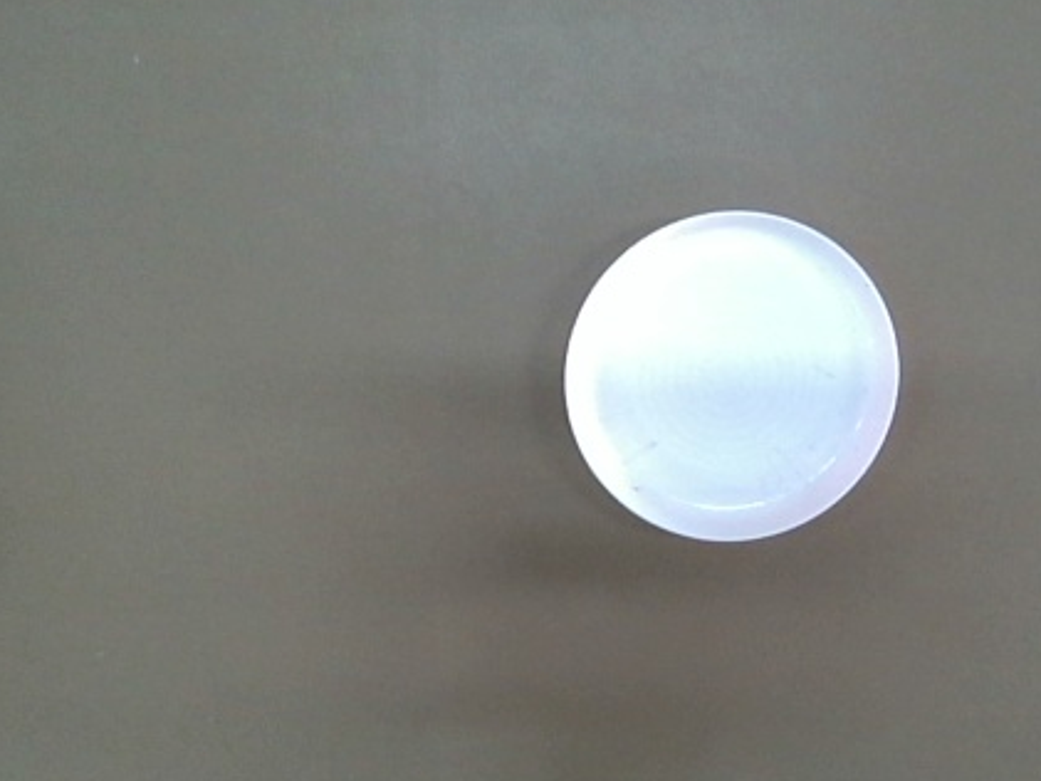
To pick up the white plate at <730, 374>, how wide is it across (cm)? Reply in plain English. I'd say 18.6 cm.
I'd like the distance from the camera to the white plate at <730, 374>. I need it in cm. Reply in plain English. Looks like 54.6 cm.
